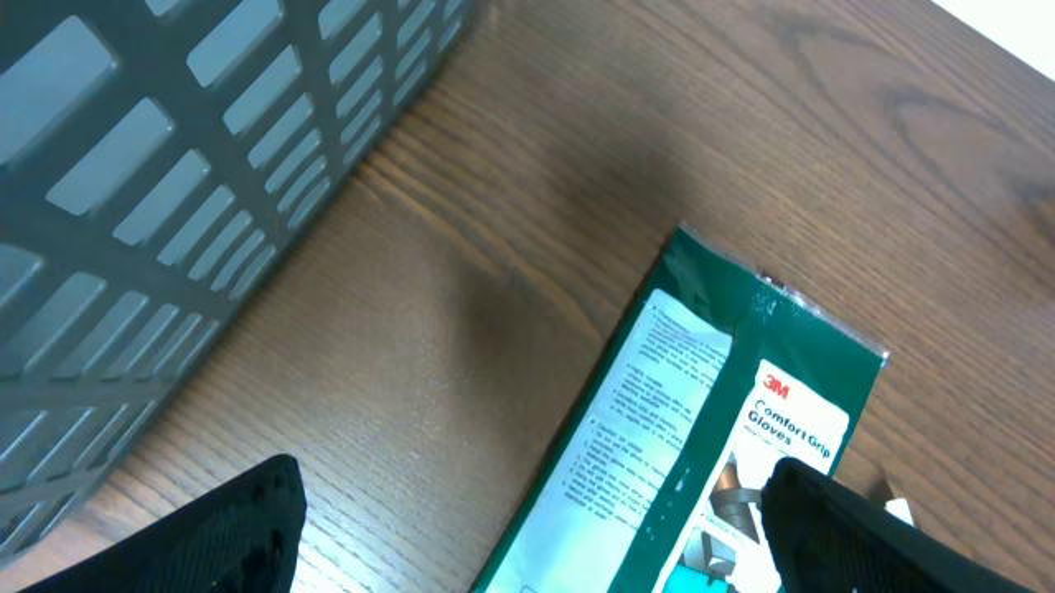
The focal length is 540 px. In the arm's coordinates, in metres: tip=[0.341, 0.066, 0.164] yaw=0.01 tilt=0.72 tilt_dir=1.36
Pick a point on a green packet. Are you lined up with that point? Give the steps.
Green packet: pixel (727, 389)
Where the gripper would land if it went straight down: (458, 451)
Offset right in the image ≈ 0.136 m
Offset up in the image ≈ 0.033 m
Image right, in the arm's axes = (cos(yaw), sin(yaw)) = (cos(0.01), sin(0.01)) = (1.000, 0.010)
Image up, in the arm's axes = (-sin(yaw), cos(yaw)) = (-0.010, 1.000)
Move = offset right · image right + offset up · image up = 0.136 · (1.000, 0.010) + 0.033 · (-0.010, 1.000) = (0.136, 0.034) m
Goal = tip + move = (0.341, 0.066) + (0.136, 0.034) = (0.477, 0.100) m
Length of the move = √(0.136² + 0.034²) = 0.140 m
Lined up (within 0.02 m)? 0.140 ≥ 0.02, so no
